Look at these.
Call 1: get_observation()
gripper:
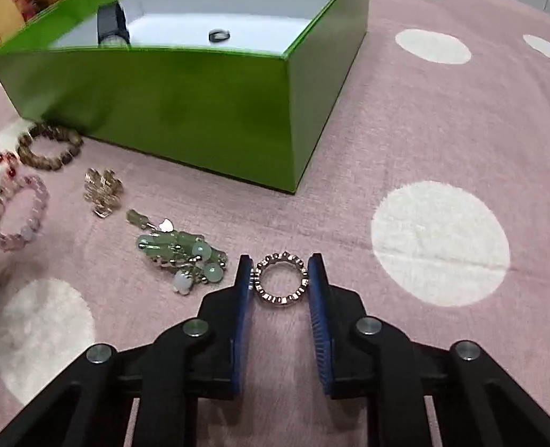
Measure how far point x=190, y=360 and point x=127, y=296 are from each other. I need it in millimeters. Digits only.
77
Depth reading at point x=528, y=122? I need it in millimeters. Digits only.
179
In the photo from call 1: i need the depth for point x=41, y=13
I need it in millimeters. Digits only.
349
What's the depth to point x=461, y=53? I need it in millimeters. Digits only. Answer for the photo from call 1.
231
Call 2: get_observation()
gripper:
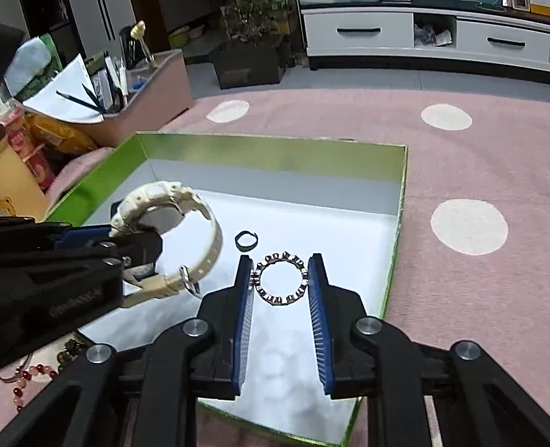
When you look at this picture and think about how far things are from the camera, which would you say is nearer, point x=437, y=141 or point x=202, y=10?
point x=437, y=141
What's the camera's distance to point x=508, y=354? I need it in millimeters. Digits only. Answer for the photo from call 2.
166
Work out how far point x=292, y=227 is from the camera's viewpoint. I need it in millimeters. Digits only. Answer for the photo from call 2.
289
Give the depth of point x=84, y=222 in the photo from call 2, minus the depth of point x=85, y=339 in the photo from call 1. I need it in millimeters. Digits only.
155
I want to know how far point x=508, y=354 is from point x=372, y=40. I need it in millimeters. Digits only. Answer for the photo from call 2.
1733
